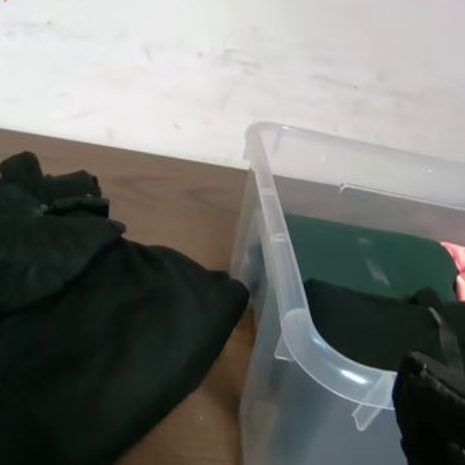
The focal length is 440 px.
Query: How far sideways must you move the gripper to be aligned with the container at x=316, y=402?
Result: Right: 5.7 cm.
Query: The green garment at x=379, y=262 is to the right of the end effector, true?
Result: Yes.
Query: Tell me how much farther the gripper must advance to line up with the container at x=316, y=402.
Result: About 5.6 cm.
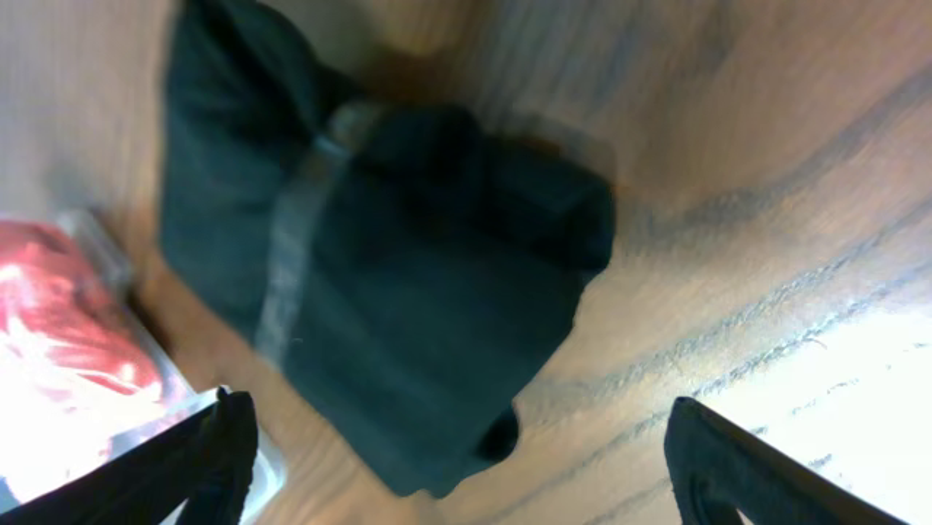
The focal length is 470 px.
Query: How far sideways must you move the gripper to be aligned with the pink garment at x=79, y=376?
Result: Left: 22.5 cm.
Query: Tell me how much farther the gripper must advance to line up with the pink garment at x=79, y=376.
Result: About 14.7 cm.
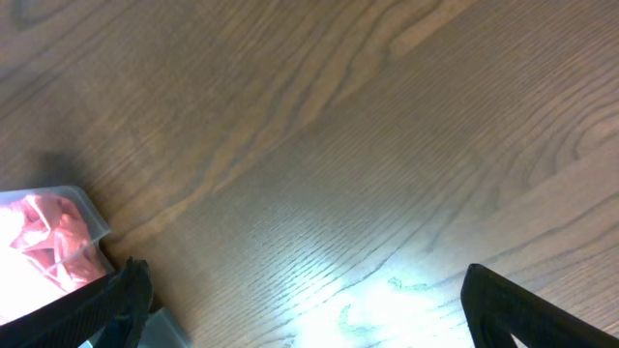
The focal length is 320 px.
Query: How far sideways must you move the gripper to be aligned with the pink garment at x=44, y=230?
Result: Left: 23.7 cm.
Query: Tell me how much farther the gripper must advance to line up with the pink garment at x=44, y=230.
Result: About 15.9 cm.
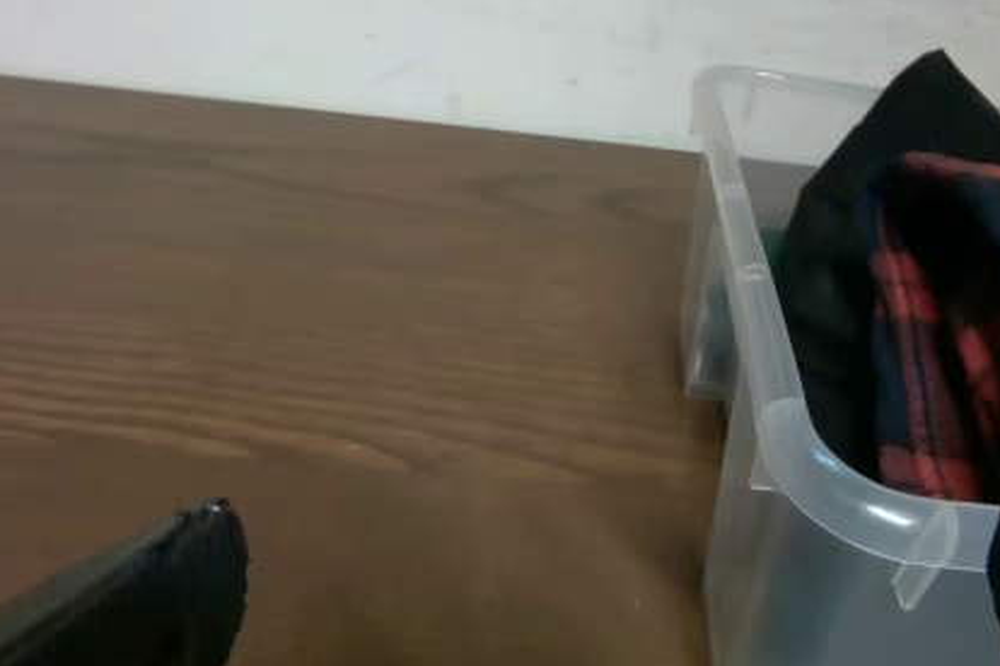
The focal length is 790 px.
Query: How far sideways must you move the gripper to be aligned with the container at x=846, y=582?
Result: Right: 5.6 cm.
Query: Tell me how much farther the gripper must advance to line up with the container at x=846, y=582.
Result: About 5.4 cm.
